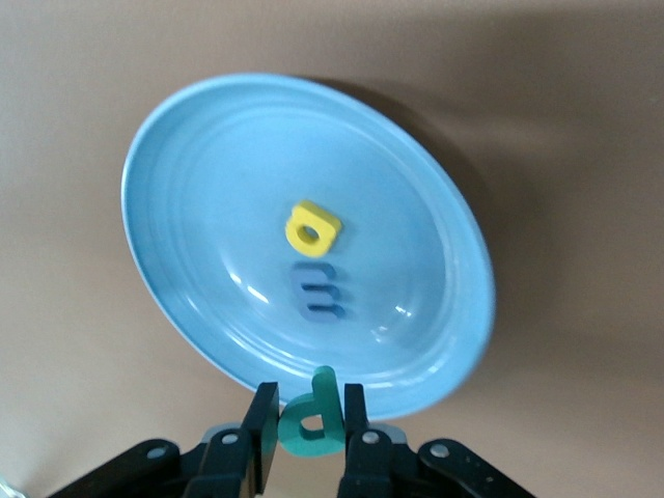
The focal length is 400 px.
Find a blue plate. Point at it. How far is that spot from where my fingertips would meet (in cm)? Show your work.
Where the fingertips would meet: pixel (309, 405), depth: about 16.4 cm
Blue plate: pixel (198, 187), depth: about 21.4 cm
Ahead = object depth - fingertip depth = 21.4 - 16.4 = 5.0 cm
Right of the fingertips: about -6.2 cm
Down from the fingertips: about -9.8 cm
Straight-line distance = sqrt(ahead^2 + right^2 + down^2) = sqrt(5.0^2 + (-6.2)^2 + (-9.8)^2) = 12.6 cm
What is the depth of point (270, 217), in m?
0.210
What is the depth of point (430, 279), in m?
0.191
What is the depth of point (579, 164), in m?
0.151
